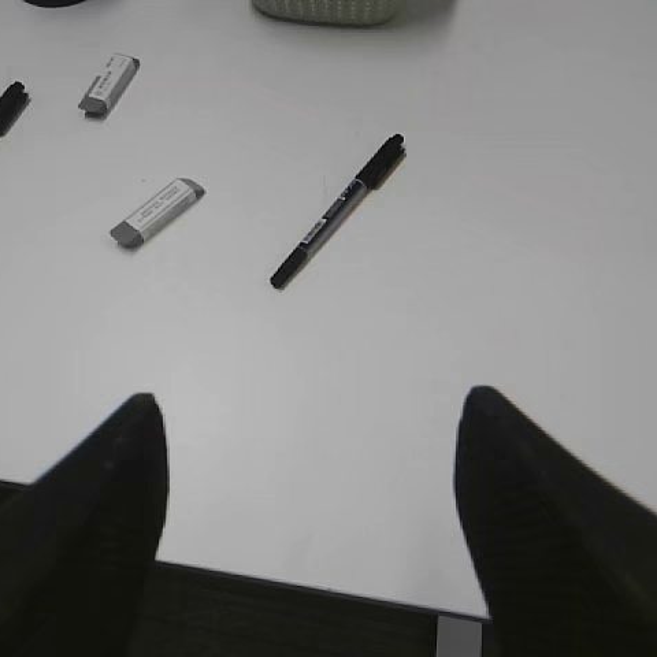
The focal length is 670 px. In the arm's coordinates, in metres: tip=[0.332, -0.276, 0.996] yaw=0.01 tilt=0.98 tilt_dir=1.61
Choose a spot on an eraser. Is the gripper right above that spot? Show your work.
Eraser: pixel (107, 88)
Spot straight below the gripper: (331, 613)
Error right in the image: about -0.144 m
Error up in the image: about 0.329 m
Image right, in the arm's axes = (cos(yaw), sin(yaw)) = (cos(0.01), sin(0.01)) = (1.000, 0.010)
Image up, in the arm's axes = (-sin(yaw), cos(yaw)) = (-0.010, 1.000)
Move = error right * image right + error up * image up = -0.144 * (1.000, 0.010) + 0.329 * (-0.010, 1.000) = (-0.147, 0.328) m
New position = tip + move = (0.332, -0.276) + (-0.147, 0.328) = (0.185, 0.052) m
Length of the move = sqrt((-0.147)^2 + 0.328^2) = 0.359 m
Lined up (within 0.02 m)? 0.359 >= 0.02, so no
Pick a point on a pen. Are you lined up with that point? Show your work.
Pen: pixel (368, 178)
Spot straight below the gripper: (331, 613)
Error right in the image: about 0.030 m
Error up in the image: about 0.247 m
Image right, in the arm's axes = (cos(yaw), sin(yaw)) = (cos(0.01), sin(0.01)) = (1.000, 0.010)
Image up, in the arm's axes = (-sin(yaw), cos(yaw)) = (-0.010, 1.000)
Move = error right * image right + error up * image up = 0.030 * (1.000, 0.010) + 0.247 * (-0.010, 1.000) = (0.028, 0.247) m
New position = tip + move = (0.332, -0.276) + (0.028, 0.247) = (0.360, -0.029) m
Length of the move = sqrt(0.028^2 + 0.247^2) = 0.249 m
Lined up (within 0.02 m)? 0.249 >= 0.02, so no
